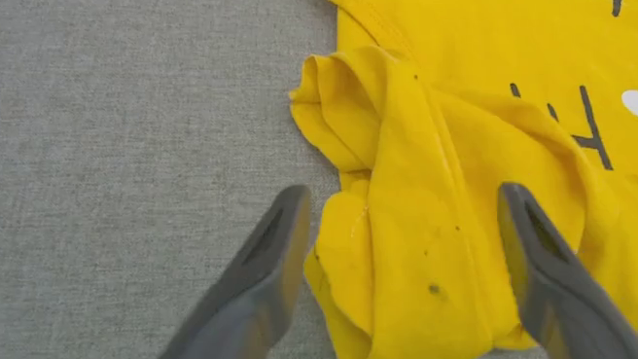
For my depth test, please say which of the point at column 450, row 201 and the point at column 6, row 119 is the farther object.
My answer is the point at column 6, row 119.

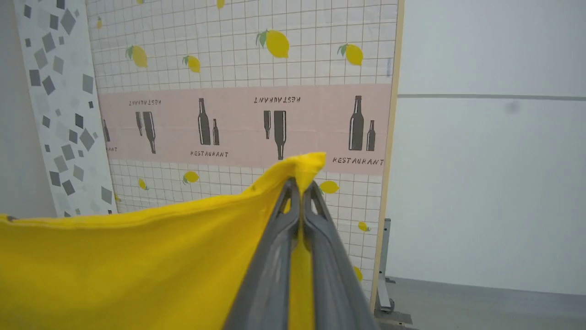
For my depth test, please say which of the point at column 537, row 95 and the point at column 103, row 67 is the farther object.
My answer is the point at column 103, row 67.

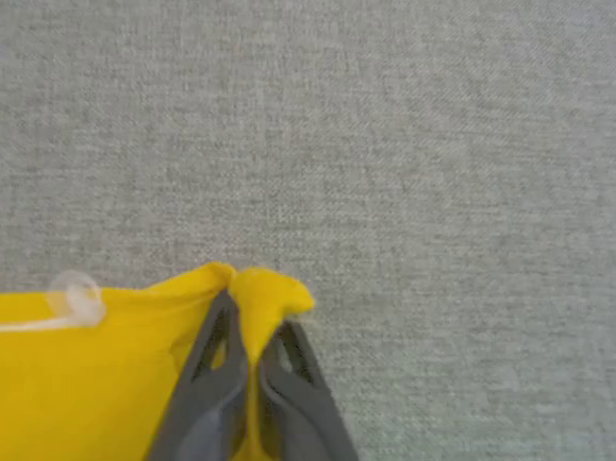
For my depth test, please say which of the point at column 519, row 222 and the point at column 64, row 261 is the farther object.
My answer is the point at column 519, row 222.

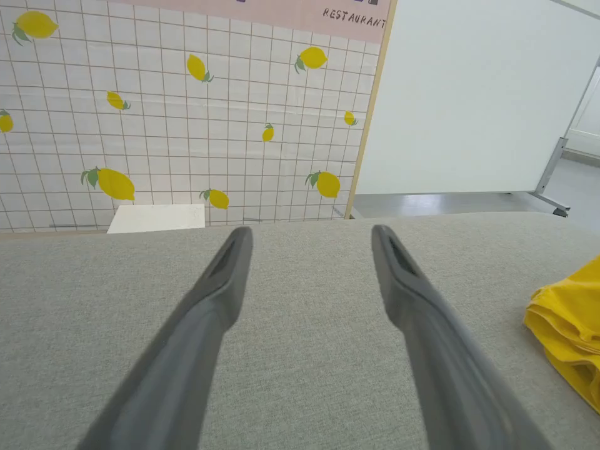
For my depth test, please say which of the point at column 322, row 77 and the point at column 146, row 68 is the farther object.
My answer is the point at column 322, row 77.

